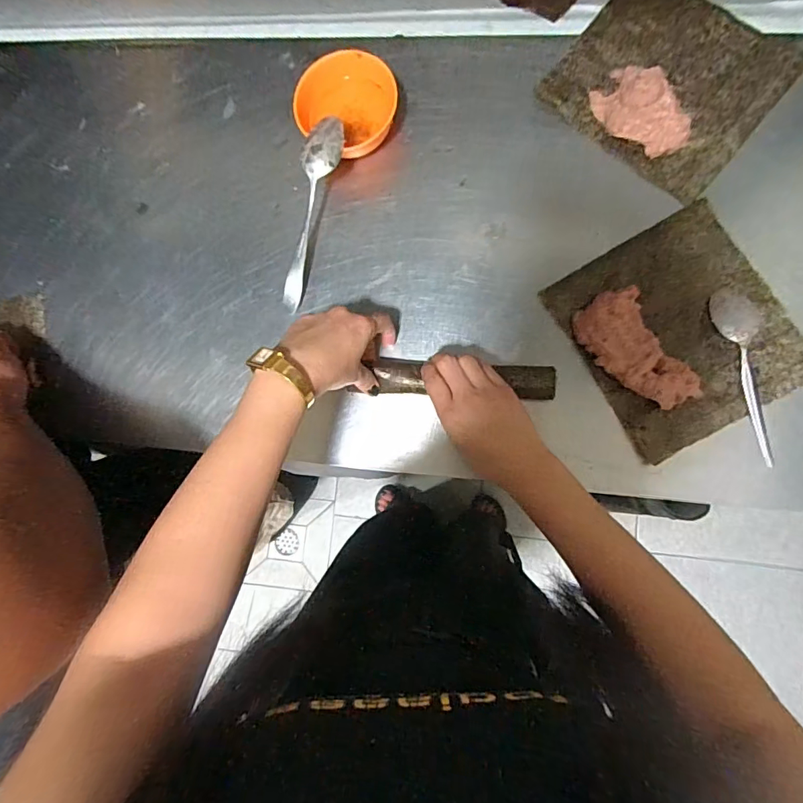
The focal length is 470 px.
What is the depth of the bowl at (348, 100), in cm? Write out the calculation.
Opposite edges: (346, 49), (346, 160)
Actual size across the view ≈ 11.7 cm
Apparent size = 160 - 49 = 111 px
Depth = focal length * actual size / apparent size = 470 * 11.7 / 111 = 49.5 cm
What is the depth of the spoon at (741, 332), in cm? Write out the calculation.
Opposite edges: (709, 299), (772, 467)
Actual size across the view ≈ 17.0 cm
Apparent size = sqrt((772 - 709)^2 + (467 - 299)^2) = 179 px
Depth = focal length * actual size / apparent size = 470 * 17.0 / 179 = 44.6 cm
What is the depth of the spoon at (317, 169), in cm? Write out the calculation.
Opposite edges: (331, 117), (284, 304)
Actual size across the view ≈ 20.2 cm
Apparent size = sqrt((331 - 284)^2 + (304 - 117)^2) = 193 px
Depth = focal length * actual size / apparent size = 470 * 20.2 / 193 = 49.2 cm
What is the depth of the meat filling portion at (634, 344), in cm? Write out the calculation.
Opposite edges: (595, 295), (674, 408)
Actual size across the view ≈ 13.2 cm
Apparent size = sqrt((674 - 595)^2 + (408 - 295)^2) = 138 px
Depth = focal length * actual size / apparent size = 470 * 13.2 / 138 = 45.0 cm
